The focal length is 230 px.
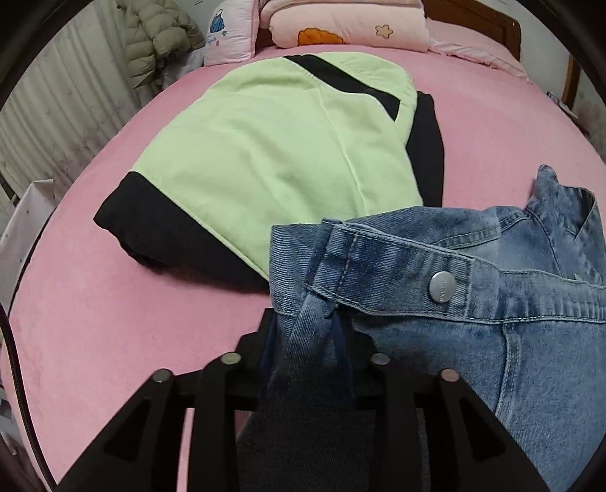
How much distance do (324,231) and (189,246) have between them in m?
0.07

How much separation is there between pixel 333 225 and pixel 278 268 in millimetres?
29

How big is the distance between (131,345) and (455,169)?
0.28 m

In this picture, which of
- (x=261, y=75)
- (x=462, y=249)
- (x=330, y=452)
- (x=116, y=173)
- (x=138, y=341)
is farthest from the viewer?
(x=116, y=173)

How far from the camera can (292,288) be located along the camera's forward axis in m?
0.10

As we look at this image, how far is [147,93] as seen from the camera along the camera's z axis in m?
1.14

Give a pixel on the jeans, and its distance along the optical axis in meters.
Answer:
[473, 302], 0.089 meters

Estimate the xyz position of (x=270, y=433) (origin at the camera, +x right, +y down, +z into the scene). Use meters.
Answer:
(-0.013, 0.075, 0.077)

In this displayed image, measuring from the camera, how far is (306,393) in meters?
0.08

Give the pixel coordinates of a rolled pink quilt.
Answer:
(341, 27)

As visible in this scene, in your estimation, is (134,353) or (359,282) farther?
(134,353)

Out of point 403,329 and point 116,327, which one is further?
point 116,327

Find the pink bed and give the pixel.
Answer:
(94, 322)

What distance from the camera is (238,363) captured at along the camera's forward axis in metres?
0.06

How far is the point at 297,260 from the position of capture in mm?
98

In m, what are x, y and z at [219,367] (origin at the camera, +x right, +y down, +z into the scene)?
(-0.024, 0.033, 0.061)

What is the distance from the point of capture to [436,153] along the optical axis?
0.16 metres

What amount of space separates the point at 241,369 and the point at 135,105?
6.520 feet

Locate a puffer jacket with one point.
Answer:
(159,34)

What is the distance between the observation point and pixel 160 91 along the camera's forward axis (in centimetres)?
116.1

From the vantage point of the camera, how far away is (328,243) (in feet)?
0.30

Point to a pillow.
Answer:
(227,34)
